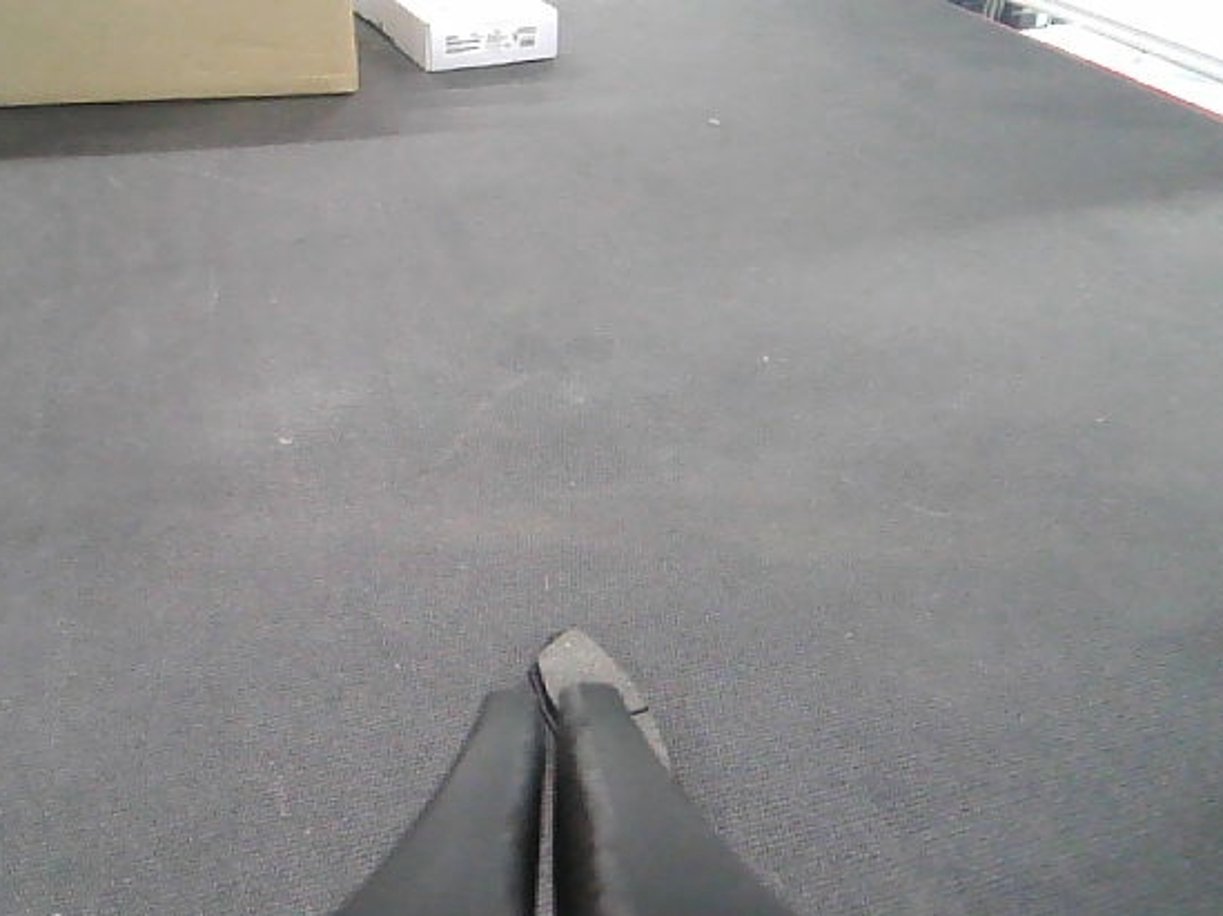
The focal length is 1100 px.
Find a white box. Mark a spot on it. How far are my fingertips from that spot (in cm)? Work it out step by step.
Where the fingertips would meet: at (551, 760), depth ≈ 12.0 cm
White box: at (446, 34), depth ≈ 105.7 cm
Forward = object depth - fingertip depth = 105.7 - 12.0 = 93.7 cm
Right of the fingertips ≈ -9.8 cm
Down from the fingertips ≈ -46.3 cm
Distance = √(forward² + right² + down²) = √(93.7² + (-9.8)² + (-46.3)²) = 105.0 cm
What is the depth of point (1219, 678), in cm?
44.6
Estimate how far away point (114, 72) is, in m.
0.94
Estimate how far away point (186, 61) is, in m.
0.95
